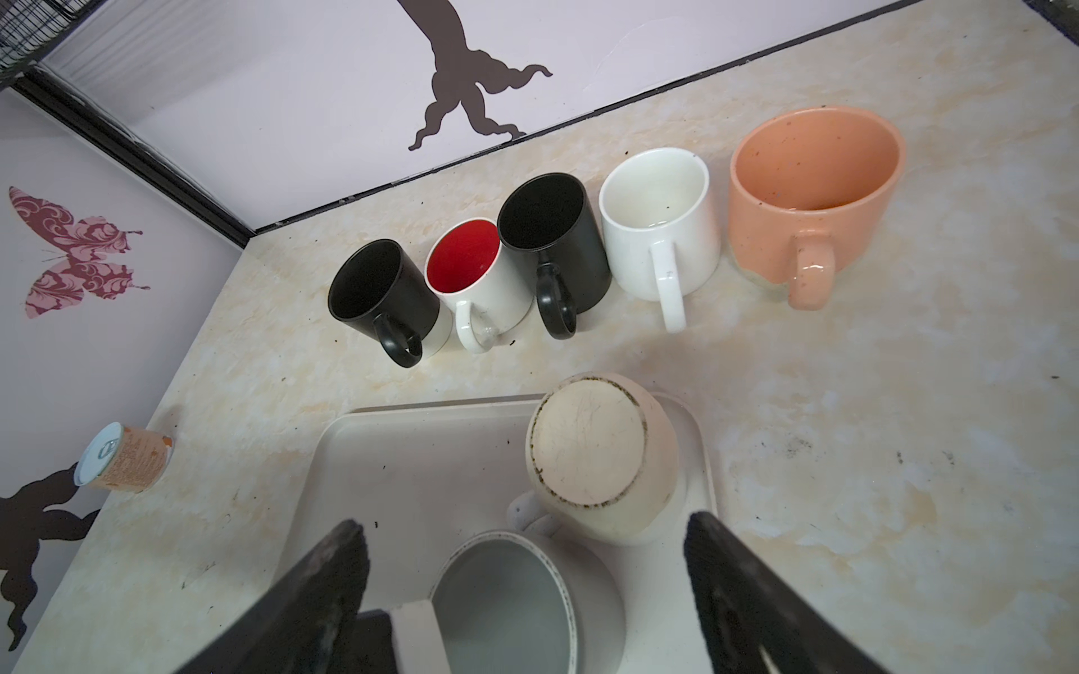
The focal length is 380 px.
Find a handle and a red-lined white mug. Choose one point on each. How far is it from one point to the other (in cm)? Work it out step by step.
Handle: pixel (665, 268), depth: about 26.5 cm
Red-lined white mug: pixel (500, 293), depth: about 34.3 cm
Difference across the image: about 12.1 cm
Depth difference = 34.3 - 26.5 = 7.8 cm
Straight-line distance = sqrt(difference across the image^2 + depth difference^2) = sqrt(12.1^2 + 7.8^2) = 14.4 cm
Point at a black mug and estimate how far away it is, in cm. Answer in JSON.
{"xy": [548, 254], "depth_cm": 29.6}
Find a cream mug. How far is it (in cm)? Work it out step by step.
Position in the image: (601, 443)
Edges: (525, 447), (679, 468)
Span in pixels = sqrt((679 - 525)^2 + (468 - 447)^2) = 155 px
Real span: about 8.3 cm
Depth = focal length * real span / span in pixels = 380 * 8.3 / 155 = 20.3 cm
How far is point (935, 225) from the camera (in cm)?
27.5
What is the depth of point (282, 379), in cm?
50.7
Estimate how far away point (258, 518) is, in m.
0.408
